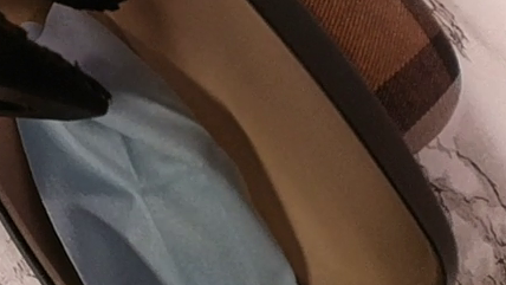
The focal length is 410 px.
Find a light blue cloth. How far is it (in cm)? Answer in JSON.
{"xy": [172, 252], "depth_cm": 11.5}
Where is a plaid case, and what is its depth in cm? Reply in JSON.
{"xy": [363, 4], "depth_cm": 11.3}
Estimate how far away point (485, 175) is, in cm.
14.8
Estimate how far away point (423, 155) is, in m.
0.147
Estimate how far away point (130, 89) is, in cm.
11.5
